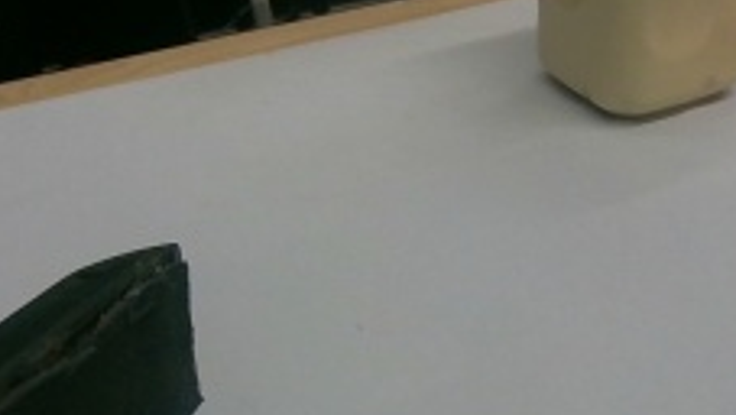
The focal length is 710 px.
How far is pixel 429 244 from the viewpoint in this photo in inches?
10.16

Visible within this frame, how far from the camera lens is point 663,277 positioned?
22.5 centimetres

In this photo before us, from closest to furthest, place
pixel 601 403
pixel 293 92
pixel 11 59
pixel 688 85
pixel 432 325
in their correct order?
pixel 601 403 < pixel 432 325 < pixel 688 85 < pixel 293 92 < pixel 11 59

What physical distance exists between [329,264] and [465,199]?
61 millimetres

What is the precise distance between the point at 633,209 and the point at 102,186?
225mm

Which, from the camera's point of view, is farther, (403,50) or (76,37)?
(76,37)

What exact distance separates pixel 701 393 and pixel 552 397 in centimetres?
4.2

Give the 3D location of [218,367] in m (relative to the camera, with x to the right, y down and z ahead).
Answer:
(-0.045, 0.050, 0.223)

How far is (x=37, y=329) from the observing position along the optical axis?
0.072 metres

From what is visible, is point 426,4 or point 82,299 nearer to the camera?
point 82,299

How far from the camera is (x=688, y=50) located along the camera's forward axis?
291 millimetres

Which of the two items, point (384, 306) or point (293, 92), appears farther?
point (293, 92)

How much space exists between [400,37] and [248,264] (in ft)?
0.705

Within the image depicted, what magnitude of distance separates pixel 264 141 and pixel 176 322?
259 mm

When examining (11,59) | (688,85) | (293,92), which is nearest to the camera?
(688,85)

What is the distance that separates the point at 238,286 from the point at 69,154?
0.146 m

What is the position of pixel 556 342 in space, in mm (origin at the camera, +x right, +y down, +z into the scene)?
(58, 41, 209)

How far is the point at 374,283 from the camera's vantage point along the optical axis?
0.244 metres

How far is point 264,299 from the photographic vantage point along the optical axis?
246 mm

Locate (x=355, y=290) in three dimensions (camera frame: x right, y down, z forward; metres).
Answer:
(-0.004, 0.028, 0.244)

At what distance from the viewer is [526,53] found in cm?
38.9

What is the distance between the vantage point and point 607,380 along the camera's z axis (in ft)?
0.635

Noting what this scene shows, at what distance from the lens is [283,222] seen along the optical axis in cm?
28.3
